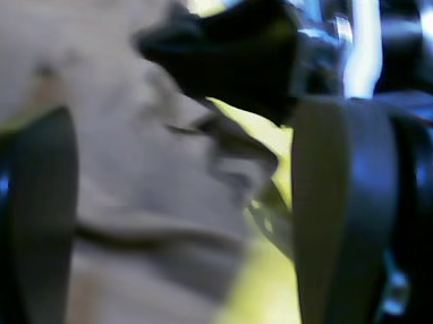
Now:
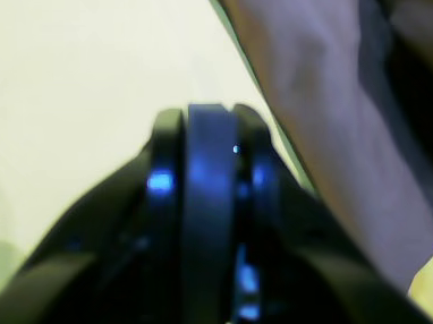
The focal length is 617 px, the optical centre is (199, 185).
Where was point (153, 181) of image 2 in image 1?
moved
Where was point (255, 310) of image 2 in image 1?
on the gripper
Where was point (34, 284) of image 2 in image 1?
on the gripper
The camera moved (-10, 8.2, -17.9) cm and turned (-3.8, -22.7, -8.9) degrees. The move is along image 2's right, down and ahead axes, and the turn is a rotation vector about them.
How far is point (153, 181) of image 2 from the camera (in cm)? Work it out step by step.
Match in image 1: it moved, so can't triangulate
Estimated depth ≈ 9.9 cm
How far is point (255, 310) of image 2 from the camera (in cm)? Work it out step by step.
Match in image 1: it moves with the camera, so can't triangulate
Estimated depth ≈ 9.7 cm
